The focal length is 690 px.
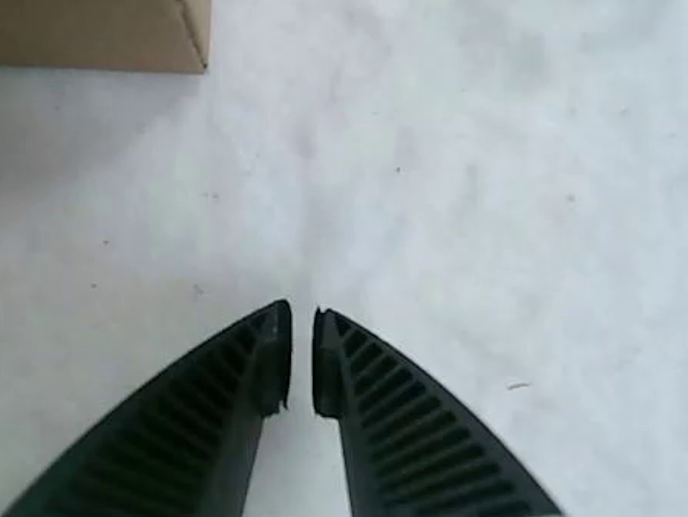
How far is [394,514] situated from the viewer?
0.088 m

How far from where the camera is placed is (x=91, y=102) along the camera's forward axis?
14.9 centimetres

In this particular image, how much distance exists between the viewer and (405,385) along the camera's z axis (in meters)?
0.111

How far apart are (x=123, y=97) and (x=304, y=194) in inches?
1.75

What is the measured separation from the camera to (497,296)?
0.155m

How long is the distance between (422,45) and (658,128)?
58mm

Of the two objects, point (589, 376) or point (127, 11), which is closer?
point (127, 11)

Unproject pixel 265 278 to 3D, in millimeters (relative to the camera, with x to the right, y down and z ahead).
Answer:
(-17, 4, 150)

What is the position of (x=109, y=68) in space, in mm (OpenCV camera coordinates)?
(-49, -40, 145)

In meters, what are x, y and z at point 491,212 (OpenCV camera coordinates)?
(0.033, -0.010, 0.156)

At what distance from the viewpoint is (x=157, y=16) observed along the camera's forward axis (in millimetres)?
114

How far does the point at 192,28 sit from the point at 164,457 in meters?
0.074

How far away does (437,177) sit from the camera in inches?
6.11

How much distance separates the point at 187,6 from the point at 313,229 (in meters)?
0.055

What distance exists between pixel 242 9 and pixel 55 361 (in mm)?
86

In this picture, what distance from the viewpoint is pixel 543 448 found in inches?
6.04

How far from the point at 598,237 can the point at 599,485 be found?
2.16 inches

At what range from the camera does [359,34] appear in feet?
0.510

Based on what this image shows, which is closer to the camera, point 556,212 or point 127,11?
point 127,11

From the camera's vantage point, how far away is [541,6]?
15.9 cm
